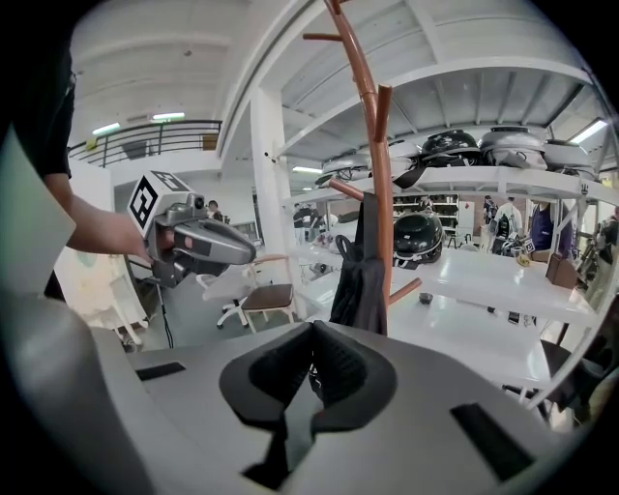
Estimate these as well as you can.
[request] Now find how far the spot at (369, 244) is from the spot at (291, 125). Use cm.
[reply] Around 274.9 cm
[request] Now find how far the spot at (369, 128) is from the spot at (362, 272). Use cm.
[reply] Around 25.7 cm
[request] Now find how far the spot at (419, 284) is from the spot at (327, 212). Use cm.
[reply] Around 148.7 cm
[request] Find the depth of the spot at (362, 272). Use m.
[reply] Around 0.235 m
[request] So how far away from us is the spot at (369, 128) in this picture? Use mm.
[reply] Around 207 mm
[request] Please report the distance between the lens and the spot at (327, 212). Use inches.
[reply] Around 66.1 in
